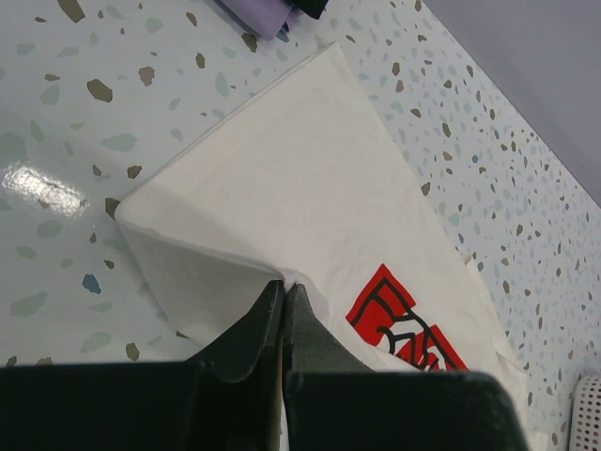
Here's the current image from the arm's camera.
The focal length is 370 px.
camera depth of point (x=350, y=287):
0.385 m
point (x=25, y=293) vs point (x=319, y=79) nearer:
point (x=25, y=293)
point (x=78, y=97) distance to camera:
0.266 m
